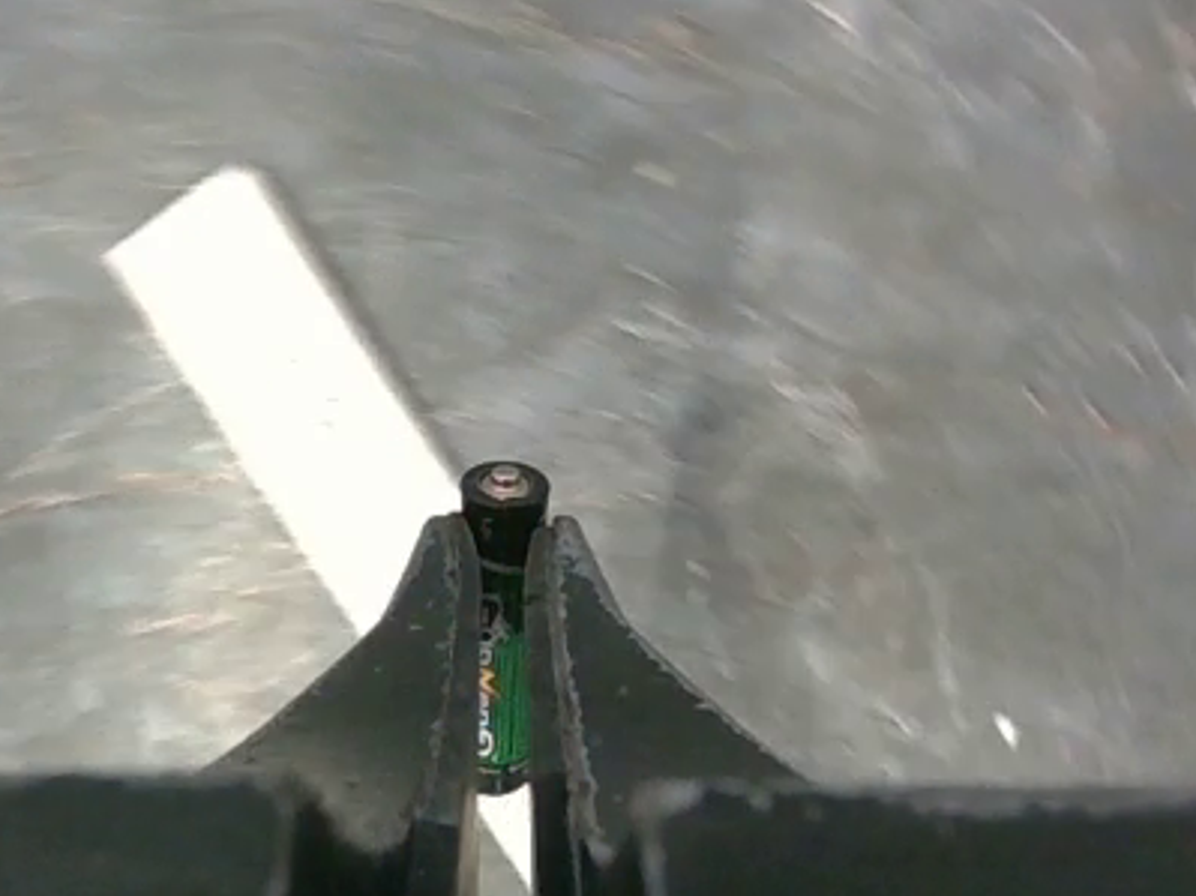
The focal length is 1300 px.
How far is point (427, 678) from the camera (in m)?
0.096
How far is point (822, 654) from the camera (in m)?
0.219
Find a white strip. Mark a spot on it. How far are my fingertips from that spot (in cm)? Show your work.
Where the fingertips would meet: pixel (510, 543), depth ≈ 15.0 cm
White strip: pixel (217, 271), depth ≈ 22.5 cm
Ahead = object depth − fingertip depth = 22.5 − 15.0 = 7.5 cm
Right of the fingertips ≈ -5.2 cm
Down from the fingertips ≈ -3.9 cm
Straight-line distance = √(ahead² + right² + down²) = √(7.5² + (-5.2)² + (-3.9)²) = 9.9 cm
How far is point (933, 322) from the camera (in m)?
0.213
